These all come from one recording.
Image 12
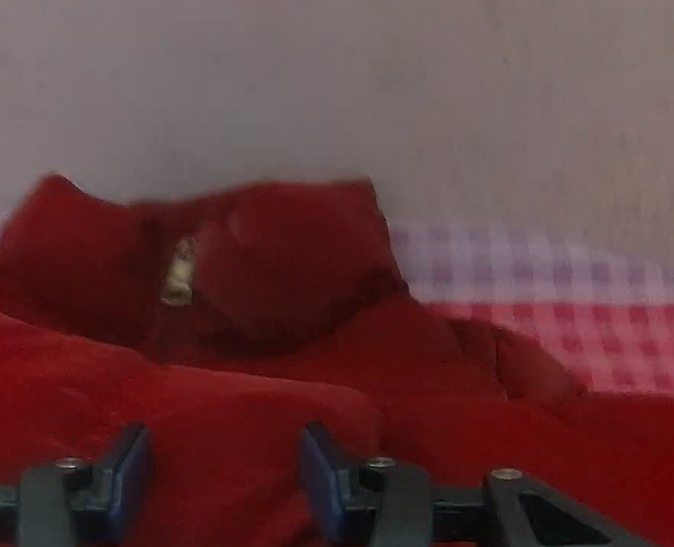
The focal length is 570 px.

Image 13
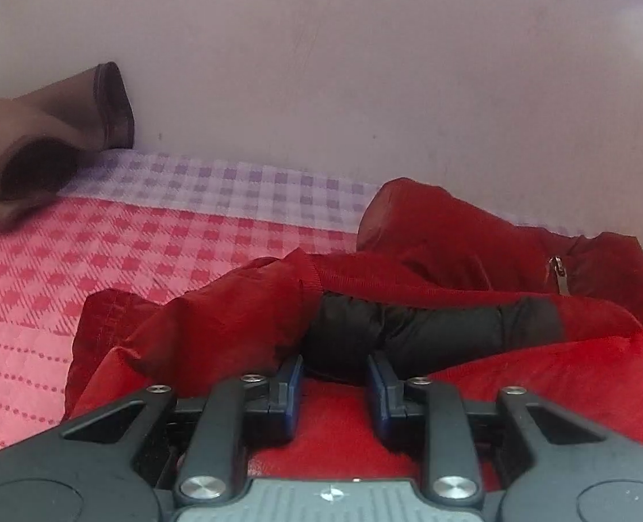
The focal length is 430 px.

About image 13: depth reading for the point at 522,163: 38.7 centimeters
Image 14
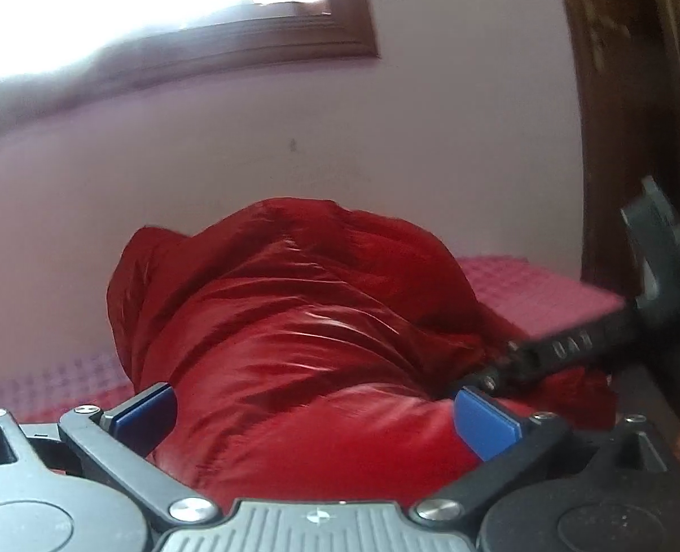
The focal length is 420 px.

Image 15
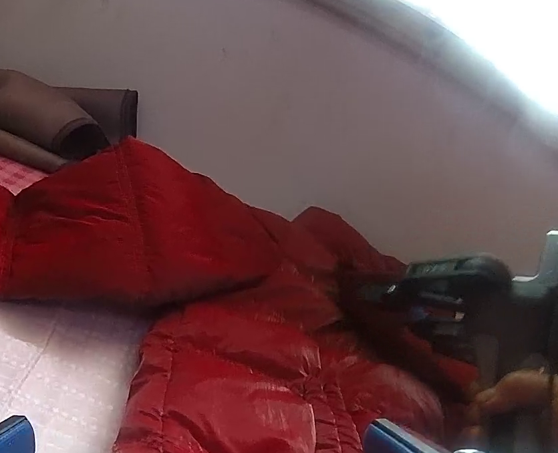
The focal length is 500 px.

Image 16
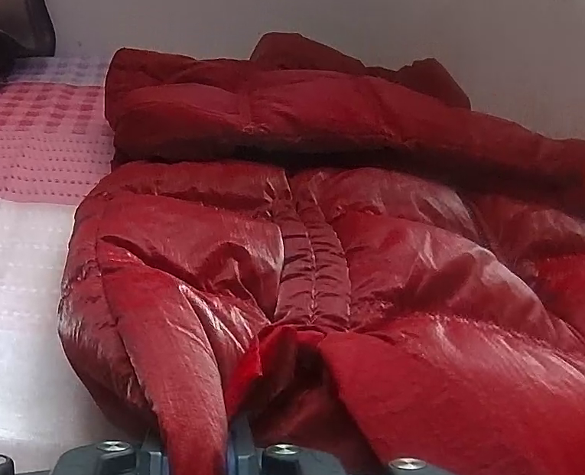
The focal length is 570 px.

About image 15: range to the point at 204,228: 40.0 centimeters
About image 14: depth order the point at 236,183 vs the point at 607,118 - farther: the point at 607,118
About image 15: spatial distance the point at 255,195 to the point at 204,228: 38.4 centimeters
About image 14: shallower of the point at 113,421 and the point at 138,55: the point at 113,421
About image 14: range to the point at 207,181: 48.5 centimeters
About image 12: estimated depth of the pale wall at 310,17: 34.7 centimeters
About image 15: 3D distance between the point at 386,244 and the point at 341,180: 12.5 centimeters
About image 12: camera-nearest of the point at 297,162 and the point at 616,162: the point at 616,162
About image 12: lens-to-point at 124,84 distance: 39.6 centimeters
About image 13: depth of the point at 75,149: 35.4 centimeters
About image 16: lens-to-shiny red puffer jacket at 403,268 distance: 22.9 centimeters
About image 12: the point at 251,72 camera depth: 37.4 centimeters
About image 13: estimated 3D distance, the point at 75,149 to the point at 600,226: 55.0 centimeters
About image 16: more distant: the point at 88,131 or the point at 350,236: the point at 88,131
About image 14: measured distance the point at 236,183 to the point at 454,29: 40.7 centimeters
